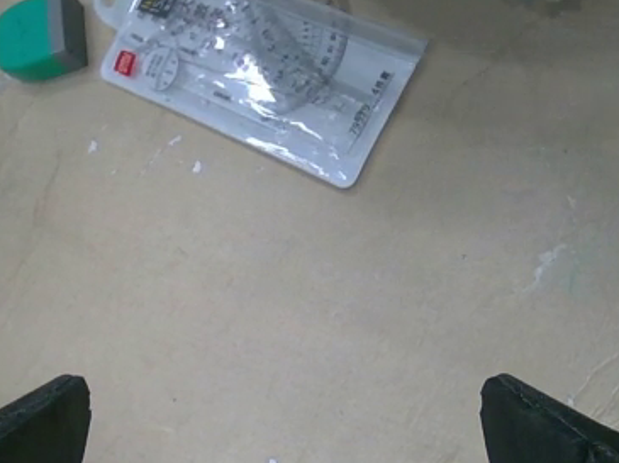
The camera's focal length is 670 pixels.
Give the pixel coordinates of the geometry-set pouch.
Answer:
(x=263, y=65)
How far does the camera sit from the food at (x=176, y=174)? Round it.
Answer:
Food not visible
